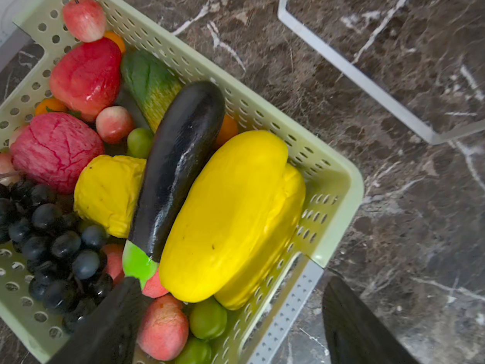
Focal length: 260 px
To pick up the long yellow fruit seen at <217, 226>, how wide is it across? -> 55 millimetres.
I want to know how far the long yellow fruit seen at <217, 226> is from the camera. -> 157 millimetres.
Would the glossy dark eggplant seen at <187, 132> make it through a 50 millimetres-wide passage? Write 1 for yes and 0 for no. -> 1
